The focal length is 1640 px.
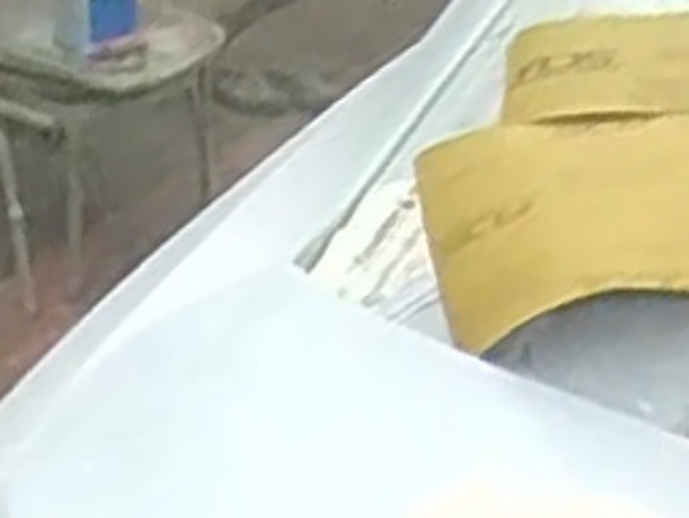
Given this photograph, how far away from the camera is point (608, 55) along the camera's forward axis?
103.9 centimetres

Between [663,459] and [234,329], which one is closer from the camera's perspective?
[663,459]

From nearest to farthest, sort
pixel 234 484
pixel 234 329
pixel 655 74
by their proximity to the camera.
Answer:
pixel 234 484, pixel 234 329, pixel 655 74

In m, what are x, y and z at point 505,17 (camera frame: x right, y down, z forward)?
(0.105, -0.158, 1.091)

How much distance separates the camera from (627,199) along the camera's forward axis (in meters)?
0.926

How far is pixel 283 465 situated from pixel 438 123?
33.2cm

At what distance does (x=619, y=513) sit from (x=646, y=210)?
23.4 centimetres

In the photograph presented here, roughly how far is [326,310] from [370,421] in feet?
0.419

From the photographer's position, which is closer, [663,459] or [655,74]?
[663,459]

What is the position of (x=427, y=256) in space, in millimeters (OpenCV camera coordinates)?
(47, -1, 942)

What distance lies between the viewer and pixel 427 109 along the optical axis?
1041 millimetres

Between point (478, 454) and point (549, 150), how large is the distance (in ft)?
0.872

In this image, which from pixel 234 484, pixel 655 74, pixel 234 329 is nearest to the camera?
pixel 234 484

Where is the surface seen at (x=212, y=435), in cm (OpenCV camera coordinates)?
(-6.3, 8.5, 78.0)

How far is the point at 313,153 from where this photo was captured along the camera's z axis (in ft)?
3.580

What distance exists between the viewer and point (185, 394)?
80.8 cm

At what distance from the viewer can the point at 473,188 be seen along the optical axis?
95.8 centimetres

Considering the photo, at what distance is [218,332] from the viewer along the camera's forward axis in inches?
34.22

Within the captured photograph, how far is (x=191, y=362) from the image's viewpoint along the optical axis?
83.3 cm

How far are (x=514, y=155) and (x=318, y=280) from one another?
141 mm

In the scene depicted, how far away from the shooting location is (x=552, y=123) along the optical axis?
100.2 cm

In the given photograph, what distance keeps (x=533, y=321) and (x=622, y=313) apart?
4.6 centimetres

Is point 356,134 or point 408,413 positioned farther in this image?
point 356,134
